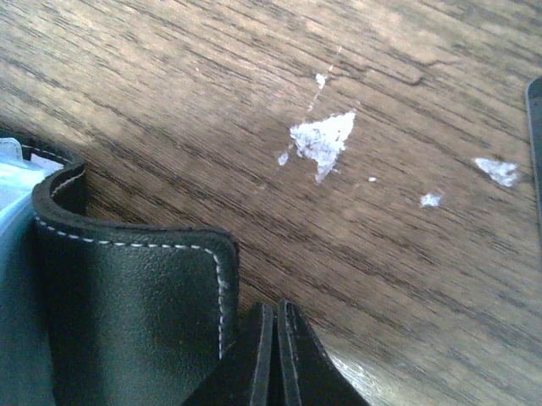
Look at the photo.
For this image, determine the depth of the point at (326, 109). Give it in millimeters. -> approx. 84 mm
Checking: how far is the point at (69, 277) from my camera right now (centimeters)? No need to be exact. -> approx. 8 cm
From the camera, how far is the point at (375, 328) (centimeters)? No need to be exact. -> approx. 9 cm
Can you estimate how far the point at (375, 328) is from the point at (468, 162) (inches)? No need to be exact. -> approx. 2 in
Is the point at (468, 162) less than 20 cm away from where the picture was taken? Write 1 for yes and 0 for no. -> 1
